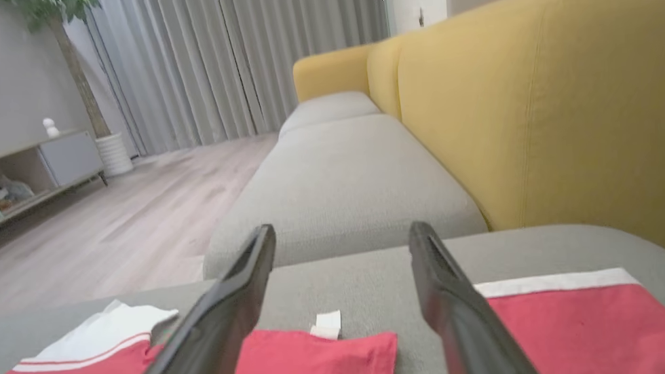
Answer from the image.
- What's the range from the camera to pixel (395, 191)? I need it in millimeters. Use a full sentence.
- Pixel (395, 191) sits 676 mm from the camera.
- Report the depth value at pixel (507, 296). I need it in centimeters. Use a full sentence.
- Pixel (507, 296) has a depth from the camera of 27.0 cm.
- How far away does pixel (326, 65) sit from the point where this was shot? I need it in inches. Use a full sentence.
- Pixel (326, 65) has a depth from the camera of 106.1 in.
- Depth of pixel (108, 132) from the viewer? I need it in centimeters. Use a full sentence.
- From where the picture was taken, pixel (108, 132) is about 309.9 cm away.
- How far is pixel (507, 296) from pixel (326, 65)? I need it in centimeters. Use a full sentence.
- Taking depth into account, pixel (507, 296) and pixel (326, 65) are 264.9 cm apart.
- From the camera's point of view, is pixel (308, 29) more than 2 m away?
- yes
